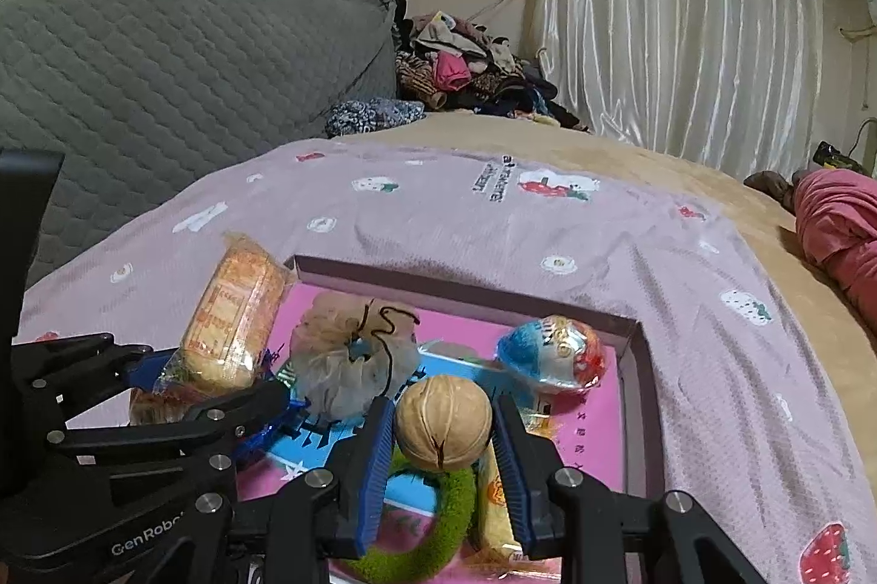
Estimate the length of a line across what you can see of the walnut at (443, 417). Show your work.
True size ≈ 3.1 cm
Opposite edges: (443, 374), (443, 472)
Size in pixels = 472 - 374 = 98 px
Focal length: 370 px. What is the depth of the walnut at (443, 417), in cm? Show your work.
Distance from the camera = focal length · true size / size in pixels = 370 · 3.1 / 98 = 11.7 cm
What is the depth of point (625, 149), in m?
1.07
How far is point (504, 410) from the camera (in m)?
0.11
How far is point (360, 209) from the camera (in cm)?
45.1
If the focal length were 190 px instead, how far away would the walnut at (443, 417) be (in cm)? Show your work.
Distance from the camera = focal length · true size / size in pixels = 190 · 3.1 / 98 = 6.0 cm
